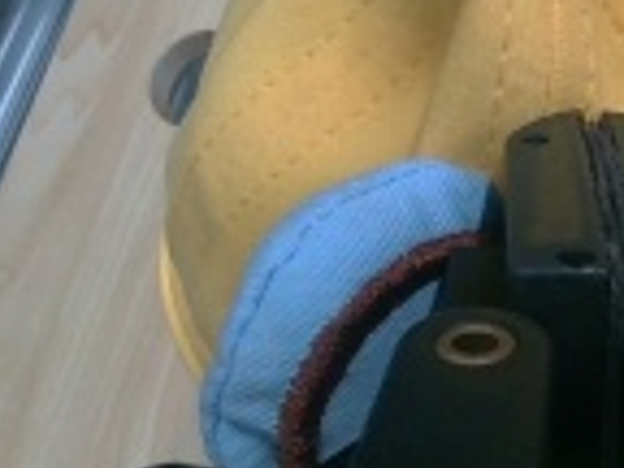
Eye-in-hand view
| range to the spot at pixel <132, 75> | 0.475 meters |
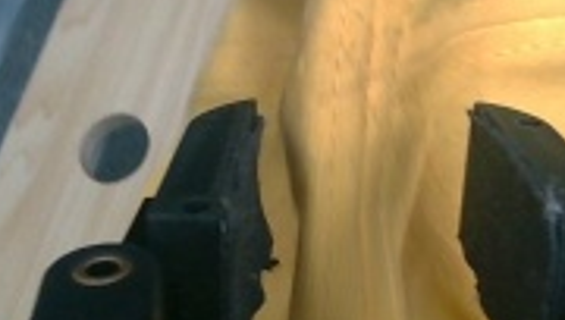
| range to the spot at pixel <130, 271> | 0.072 meters |
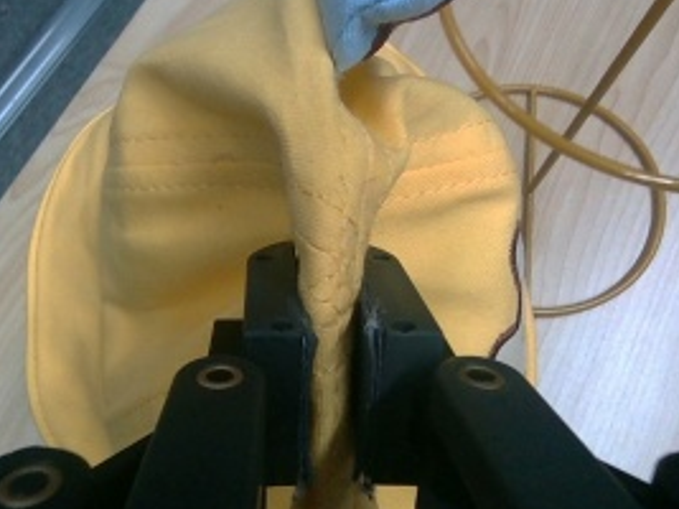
| range to the spot at pixel <598, 377> | 0.337 meters |
